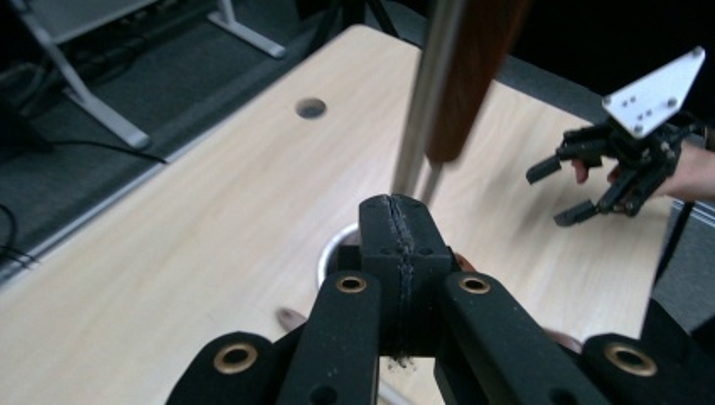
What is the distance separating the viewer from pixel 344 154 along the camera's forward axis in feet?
1.744

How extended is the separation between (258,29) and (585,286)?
1.877 m

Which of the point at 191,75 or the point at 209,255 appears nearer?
the point at 209,255

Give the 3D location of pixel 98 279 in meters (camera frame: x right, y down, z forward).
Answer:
(-0.295, 0.087, 0.414)

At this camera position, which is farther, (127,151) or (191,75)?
(191,75)

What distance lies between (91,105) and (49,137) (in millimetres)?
196

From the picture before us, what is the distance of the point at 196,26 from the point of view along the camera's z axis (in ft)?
6.023

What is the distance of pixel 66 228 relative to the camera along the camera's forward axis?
1.204m

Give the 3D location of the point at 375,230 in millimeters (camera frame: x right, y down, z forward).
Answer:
(4, 7, 90)

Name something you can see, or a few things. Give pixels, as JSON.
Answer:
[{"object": "pole", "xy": [427, 91]}]

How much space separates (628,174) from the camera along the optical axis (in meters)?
0.366

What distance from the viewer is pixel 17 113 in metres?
1.101

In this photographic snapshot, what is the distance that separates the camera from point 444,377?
0.074 metres

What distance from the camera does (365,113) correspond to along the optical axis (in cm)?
58.0

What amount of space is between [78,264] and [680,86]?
0.639m

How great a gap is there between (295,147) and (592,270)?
1.380ft

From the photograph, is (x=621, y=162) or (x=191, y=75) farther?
(x=191, y=75)

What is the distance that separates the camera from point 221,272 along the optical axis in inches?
16.70
